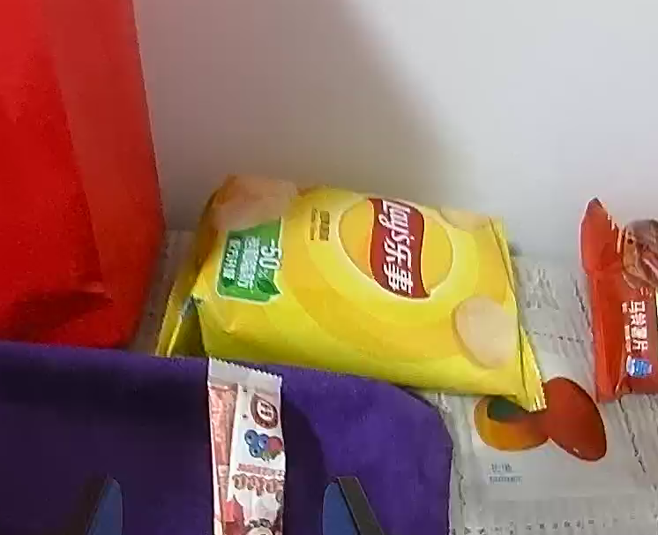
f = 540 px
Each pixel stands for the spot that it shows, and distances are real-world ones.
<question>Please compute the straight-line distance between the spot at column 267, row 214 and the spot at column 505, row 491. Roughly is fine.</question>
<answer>175 millimetres</answer>
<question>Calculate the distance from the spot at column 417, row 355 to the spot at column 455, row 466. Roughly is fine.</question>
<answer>55 millimetres</answer>
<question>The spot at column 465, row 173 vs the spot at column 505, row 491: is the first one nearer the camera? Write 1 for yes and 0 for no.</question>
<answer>0</answer>
